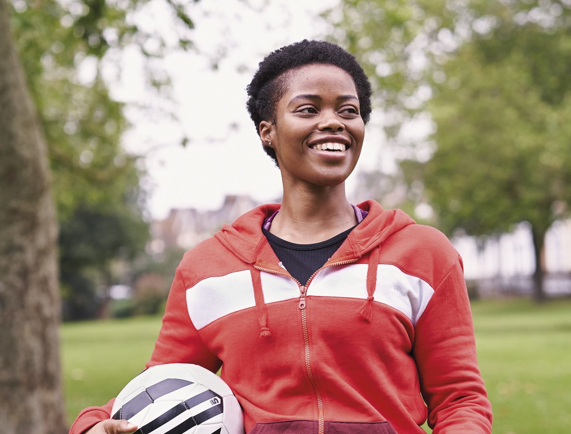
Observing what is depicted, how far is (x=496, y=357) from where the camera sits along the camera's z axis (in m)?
16.9

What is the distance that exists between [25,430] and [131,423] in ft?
14.5

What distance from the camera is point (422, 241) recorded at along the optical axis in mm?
2326

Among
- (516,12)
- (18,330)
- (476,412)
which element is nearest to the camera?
(476,412)

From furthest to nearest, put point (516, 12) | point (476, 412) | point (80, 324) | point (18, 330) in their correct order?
point (80, 324), point (516, 12), point (18, 330), point (476, 412)

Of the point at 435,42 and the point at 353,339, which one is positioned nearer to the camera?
the point at 353,339

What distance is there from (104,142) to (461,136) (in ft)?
40.1

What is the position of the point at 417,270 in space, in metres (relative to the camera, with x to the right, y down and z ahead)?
(0.40, 0.16, 2.29)

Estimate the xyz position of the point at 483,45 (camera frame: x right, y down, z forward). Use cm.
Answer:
(567, -489, 2145)

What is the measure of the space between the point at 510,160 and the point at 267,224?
66.8 feet

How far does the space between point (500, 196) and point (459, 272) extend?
21.2 metres

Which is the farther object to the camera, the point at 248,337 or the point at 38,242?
the point at 38,242

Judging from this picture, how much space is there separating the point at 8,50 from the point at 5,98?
40cm

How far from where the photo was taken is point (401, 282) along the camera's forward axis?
227 cm

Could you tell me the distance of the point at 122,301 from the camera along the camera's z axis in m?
51.2

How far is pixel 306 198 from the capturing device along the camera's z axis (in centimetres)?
252

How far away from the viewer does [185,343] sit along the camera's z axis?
8.26ft

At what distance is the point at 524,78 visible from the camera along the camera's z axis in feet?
68.7

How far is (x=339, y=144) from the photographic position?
2408mm

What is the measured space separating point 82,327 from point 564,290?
28.0m

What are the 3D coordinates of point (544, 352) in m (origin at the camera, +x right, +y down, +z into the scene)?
(6.04, 3.15, 17.42)

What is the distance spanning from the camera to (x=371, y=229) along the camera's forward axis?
7.75 ft

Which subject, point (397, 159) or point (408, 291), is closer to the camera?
point (408, 291)
